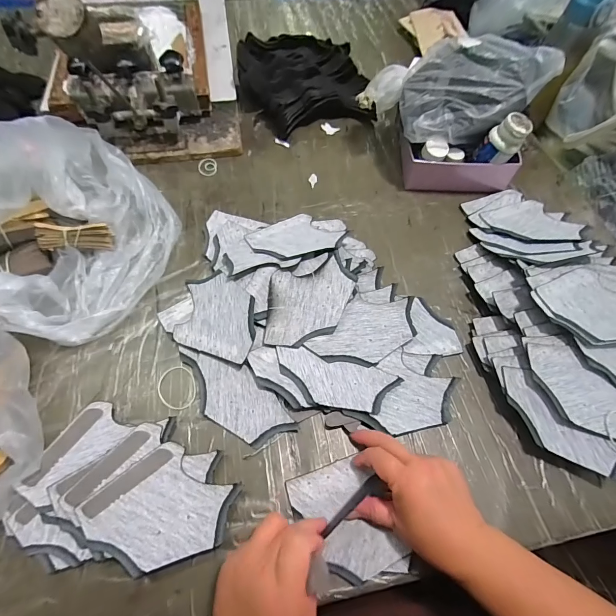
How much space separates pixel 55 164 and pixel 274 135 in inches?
13.83

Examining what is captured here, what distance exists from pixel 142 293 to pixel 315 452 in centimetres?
30.2

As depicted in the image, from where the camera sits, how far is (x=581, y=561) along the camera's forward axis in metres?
0.521

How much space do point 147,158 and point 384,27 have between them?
666 millimetres

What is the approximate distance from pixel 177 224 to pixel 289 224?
0.164 metres

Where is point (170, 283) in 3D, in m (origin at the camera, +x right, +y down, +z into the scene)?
(-0.192, -0.034, 0.482)

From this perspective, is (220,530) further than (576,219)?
No

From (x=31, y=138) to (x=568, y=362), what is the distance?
2.279 ft

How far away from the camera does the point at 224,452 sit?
37.4cm

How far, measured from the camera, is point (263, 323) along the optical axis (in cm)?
43.2

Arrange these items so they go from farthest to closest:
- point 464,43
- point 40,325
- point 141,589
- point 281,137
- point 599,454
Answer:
point 281,137
point 464,43
point 40,325
point 599,454
point 141,589

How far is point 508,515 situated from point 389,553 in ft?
0.429

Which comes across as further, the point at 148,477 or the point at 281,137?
the point at 281,137

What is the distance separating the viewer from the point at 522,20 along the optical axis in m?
0.659

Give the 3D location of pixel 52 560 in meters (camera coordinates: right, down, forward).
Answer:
(-0.236, 0.233, 0.318)

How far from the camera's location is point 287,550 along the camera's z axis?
0.860 feet

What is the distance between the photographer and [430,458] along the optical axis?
0.335 meters

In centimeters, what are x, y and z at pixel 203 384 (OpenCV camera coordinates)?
(-12.3, 9.0, 40.7)

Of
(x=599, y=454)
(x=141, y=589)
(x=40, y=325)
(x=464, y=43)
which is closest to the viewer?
(x=141, y=589)

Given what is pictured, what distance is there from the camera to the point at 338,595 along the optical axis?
1.028 feet

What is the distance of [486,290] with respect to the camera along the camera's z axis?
0.459 m

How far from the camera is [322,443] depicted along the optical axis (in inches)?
15.08

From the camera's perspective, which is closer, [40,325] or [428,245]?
[40,325]
